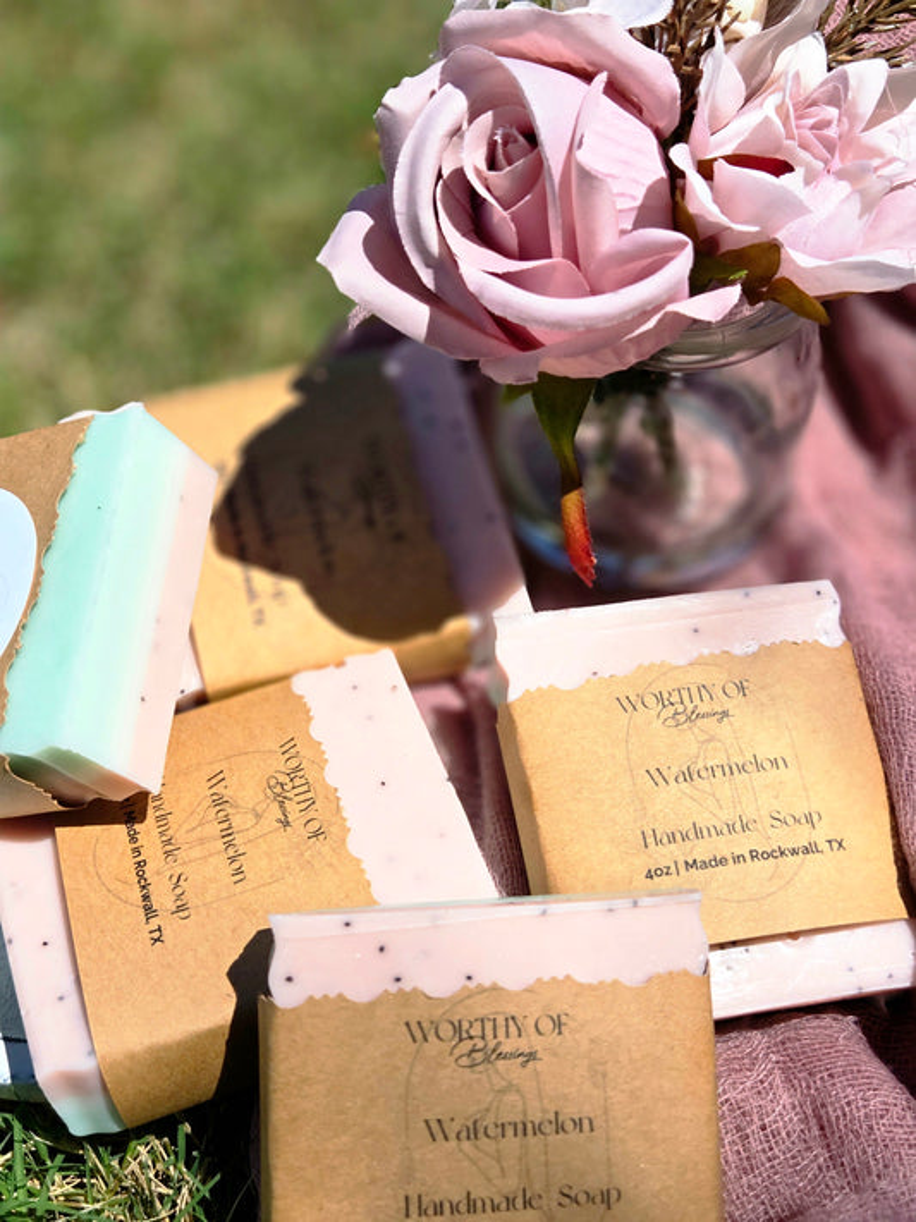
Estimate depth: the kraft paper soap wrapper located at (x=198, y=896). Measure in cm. The kraft paper soap wrapper located at (x=198, y=896) is at a depth of 31.8 centimetres.
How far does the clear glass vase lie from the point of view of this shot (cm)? In this image, the depth of the clear glass vase is roughly 39.1 centimetres.
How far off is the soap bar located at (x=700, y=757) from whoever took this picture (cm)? The distance from the camera to the soap bar located at (x=700, y=757) comes out to 32.2 centimetres.
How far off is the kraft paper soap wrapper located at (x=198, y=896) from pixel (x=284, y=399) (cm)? A straight line from pixel (x=284, y=399) to the kraft paper soap wrapper located at (x=198, y=896) would be 12.5 centimetres long.
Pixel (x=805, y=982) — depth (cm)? In camera coordinates, pixel (x=805, y=982) has a depth of 31.5 centimetres.
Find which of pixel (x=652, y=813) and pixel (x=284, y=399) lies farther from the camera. Of pixel (x=652, y=813) and pixel (x=284, y=399), the more distant from the viewpoint is pixel (x=284, y=399).
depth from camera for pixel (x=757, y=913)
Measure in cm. From where the picture was taken, pixel (x=757, y=913) is about 31.2 centimetres away.
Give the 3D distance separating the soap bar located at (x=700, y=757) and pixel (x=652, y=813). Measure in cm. The estimated distance from pixel (x=652, y=813) to the soap bar located at (x=700, y=757) is 1.5 centimetres.
